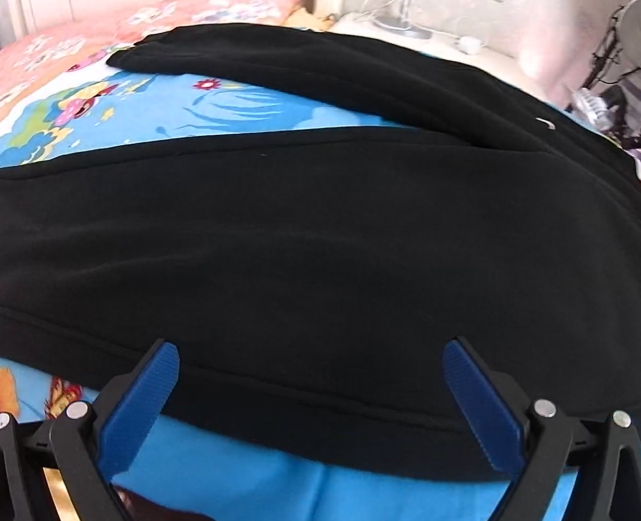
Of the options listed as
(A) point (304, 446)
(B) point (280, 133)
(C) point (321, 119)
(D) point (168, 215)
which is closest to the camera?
(A) point (304, 446)

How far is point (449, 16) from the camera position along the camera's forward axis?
2.119ft

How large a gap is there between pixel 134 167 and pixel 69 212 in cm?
6.0

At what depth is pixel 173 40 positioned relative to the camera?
1.278ft

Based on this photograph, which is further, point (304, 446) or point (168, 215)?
point (168, 215)

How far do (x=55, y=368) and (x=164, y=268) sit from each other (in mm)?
91

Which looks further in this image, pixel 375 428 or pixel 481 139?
pixel 481 139

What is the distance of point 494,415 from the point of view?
0.238ft

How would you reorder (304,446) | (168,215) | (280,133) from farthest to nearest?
(280,133) → (168,215) → (304,446)

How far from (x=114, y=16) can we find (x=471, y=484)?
1.161 metres

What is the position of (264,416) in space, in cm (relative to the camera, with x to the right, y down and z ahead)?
(-2.4, 6.8, 12.8)

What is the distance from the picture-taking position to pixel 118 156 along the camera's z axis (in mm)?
209

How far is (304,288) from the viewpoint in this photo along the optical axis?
15.8cm

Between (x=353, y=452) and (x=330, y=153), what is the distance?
0.187m

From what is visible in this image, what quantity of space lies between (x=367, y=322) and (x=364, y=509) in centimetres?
9.2

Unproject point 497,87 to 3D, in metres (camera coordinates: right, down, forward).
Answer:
(0.229, -0.221, 0.325)

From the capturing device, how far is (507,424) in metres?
0.066

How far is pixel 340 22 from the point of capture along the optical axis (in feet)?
2.022

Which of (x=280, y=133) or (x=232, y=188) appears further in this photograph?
(x=280, y=133)

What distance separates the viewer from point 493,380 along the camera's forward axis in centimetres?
8.0

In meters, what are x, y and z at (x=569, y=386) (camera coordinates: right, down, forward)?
(0.151, 0.077, 0.140)

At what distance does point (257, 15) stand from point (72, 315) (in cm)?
61.4

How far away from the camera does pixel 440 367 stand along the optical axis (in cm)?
14.3
